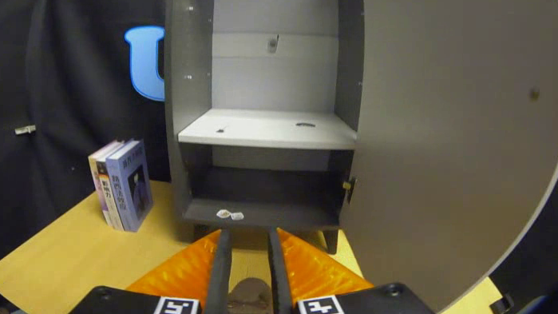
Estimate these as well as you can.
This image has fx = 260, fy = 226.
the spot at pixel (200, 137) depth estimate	431 mm
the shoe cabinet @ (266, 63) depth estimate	654 mm
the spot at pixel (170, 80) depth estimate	379 mm
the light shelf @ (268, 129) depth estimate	505 mm
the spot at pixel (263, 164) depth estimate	758 mm
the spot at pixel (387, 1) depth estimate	276 mm
